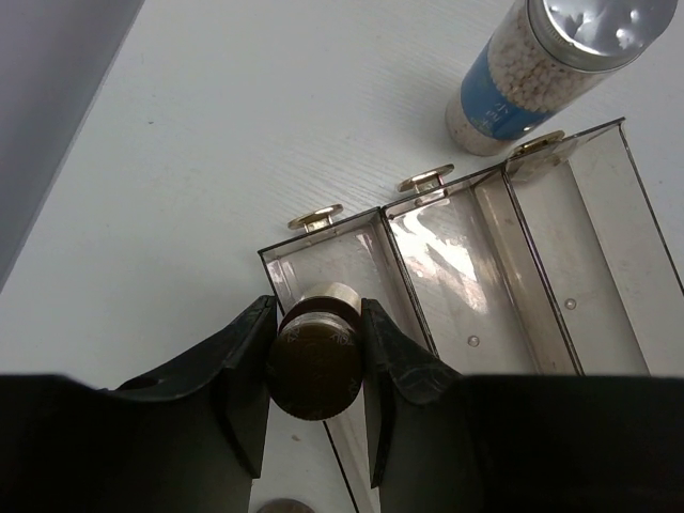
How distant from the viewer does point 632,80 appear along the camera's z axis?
319 mm

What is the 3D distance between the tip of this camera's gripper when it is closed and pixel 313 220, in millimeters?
141

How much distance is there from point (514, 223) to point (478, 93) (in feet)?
0.358

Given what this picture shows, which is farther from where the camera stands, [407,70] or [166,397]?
[407,70]

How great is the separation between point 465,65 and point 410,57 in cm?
4.3

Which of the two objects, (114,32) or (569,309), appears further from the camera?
(114,32)

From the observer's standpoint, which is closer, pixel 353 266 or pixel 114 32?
pixel 353 266

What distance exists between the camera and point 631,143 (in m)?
0.319

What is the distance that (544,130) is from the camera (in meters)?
0.319

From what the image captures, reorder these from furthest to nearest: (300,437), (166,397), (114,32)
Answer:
(114,32), (300,437), (166,397)

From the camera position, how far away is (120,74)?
0.324 metres

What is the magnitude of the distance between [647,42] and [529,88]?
0.052 meters

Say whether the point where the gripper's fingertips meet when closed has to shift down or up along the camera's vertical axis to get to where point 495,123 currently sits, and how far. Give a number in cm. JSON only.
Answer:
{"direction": "up", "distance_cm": 10.2}

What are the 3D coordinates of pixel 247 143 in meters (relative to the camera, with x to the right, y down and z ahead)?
(-0.066, -0.089, 0.321)

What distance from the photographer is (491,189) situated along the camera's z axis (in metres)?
0.316

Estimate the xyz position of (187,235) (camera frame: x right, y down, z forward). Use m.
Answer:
(-0.111, -0.019, 0.319)

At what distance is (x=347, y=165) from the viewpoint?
1.048ft

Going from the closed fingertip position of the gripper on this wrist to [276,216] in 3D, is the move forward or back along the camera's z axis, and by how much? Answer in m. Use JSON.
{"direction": "forward", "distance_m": 0.169}

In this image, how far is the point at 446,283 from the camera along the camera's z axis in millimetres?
315

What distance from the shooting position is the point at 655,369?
312 mm

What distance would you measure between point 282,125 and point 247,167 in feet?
0.137

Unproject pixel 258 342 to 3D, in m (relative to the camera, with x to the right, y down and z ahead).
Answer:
(-0.020, 0.022, 0.113)

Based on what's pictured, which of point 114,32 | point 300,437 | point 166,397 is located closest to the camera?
point 166,397

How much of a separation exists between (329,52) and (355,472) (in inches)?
12.58

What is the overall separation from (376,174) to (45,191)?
0.868 ft

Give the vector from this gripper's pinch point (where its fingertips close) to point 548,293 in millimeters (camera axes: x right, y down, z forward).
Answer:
(142, 4, 116)

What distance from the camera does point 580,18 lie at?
0.567ft
